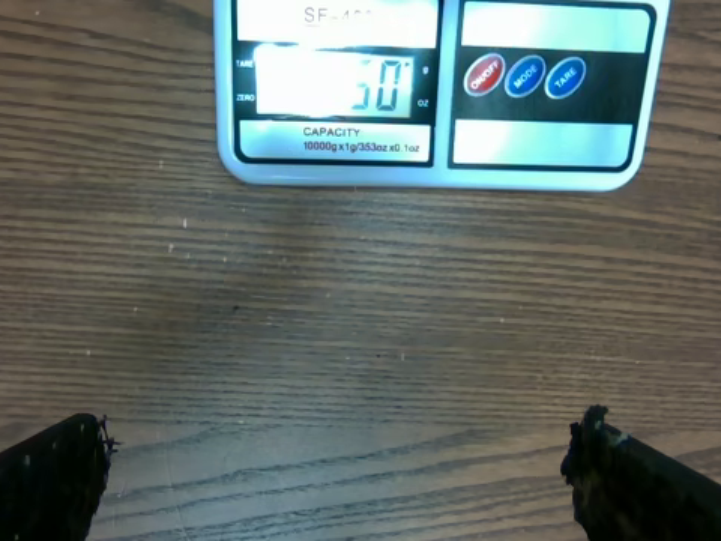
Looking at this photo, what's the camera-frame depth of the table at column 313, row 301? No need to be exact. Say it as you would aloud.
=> Nineteen centimetres.
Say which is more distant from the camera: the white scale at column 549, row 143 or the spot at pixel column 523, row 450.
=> The spot at pixel column 523, row 450.
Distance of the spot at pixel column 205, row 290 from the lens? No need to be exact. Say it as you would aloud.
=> Eighteen centimetres.
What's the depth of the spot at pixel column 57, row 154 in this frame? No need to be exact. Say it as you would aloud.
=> Seventeen centimetres.
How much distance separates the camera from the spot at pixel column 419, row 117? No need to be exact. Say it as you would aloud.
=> Seventeen centimetres.
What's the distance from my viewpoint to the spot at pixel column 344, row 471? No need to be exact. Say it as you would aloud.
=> Twenty centimetres.
